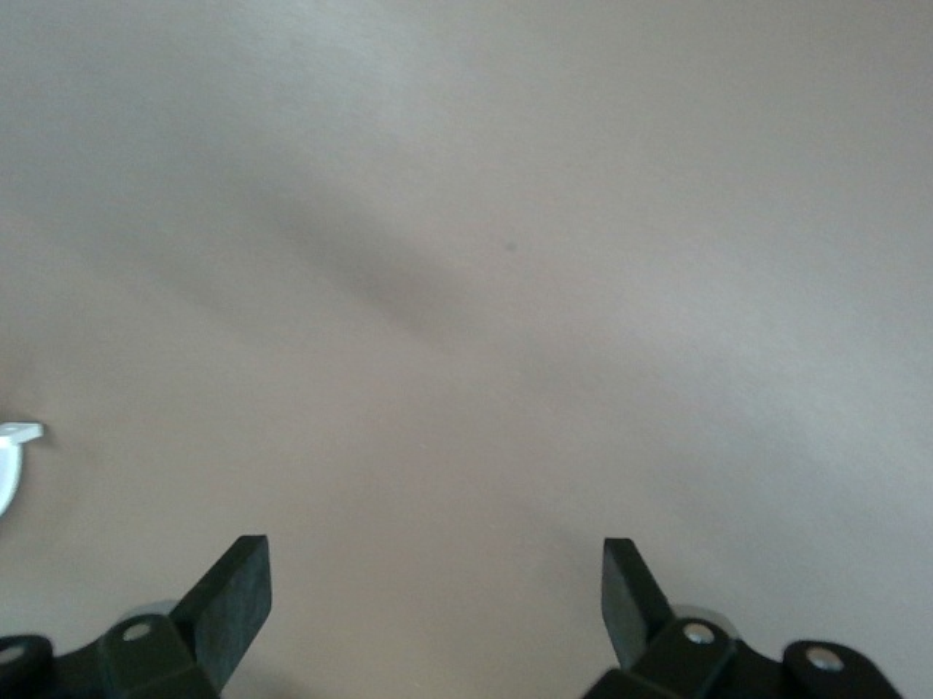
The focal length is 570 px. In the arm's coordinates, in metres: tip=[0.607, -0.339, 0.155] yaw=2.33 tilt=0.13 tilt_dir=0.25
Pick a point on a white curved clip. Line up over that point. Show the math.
White curved clip: at (15, 433)
Where the gripper would land: (470, 410)
Gap right in the picture ≈ -0.267 m
Gap up in the picture ≈ -0.011 m
Picture right, in the arm's axes = (cos(yaw), sin(yaw)) = (cos(2.33), sin(2.33)) = (-0.688, 0.725)
Picture up, in the arm's axes = (-sin(yaw), cos(yaw)) = (-0.725, -0.688)
Move = gap right × picture right + gap up × picture up = -0.267 × (-0.688, 0.725) + (-0.011) × (-0.725, -0.688) = (0.192, -0.186) m
Goal = tip + move = (0.607, -0.339) + (0.192, -0.186) = (0.799, -0.525) m
Length of the move = √(0.192² + (-0.186)²) = 0.267 m
Lined up before moving (within 0.02 m)? 0.267 ≥ 0.02, so no
